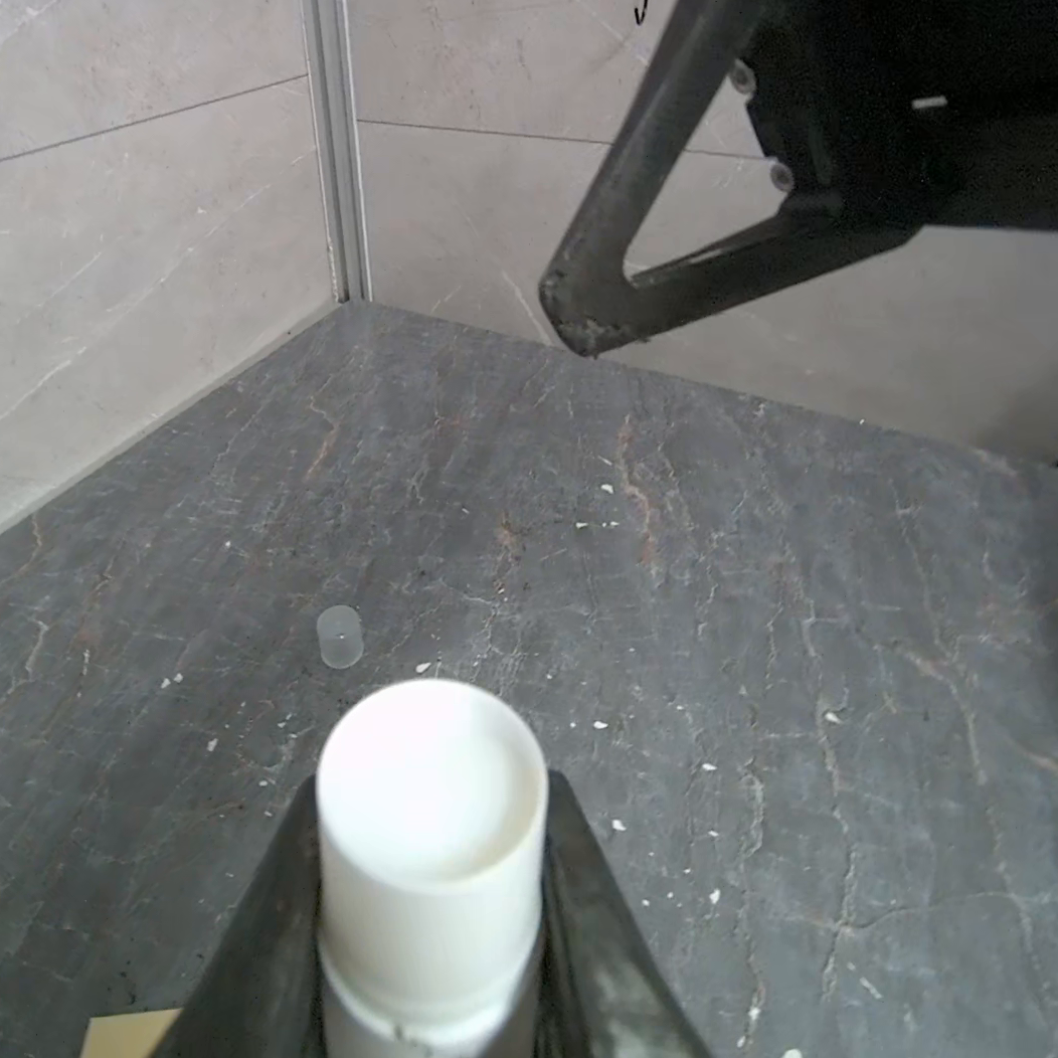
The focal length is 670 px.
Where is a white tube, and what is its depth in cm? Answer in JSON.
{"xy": [433, 790], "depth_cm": 6.5}
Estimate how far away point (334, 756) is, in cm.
6.8
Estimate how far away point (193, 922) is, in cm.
30.1
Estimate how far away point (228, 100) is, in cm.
63.9
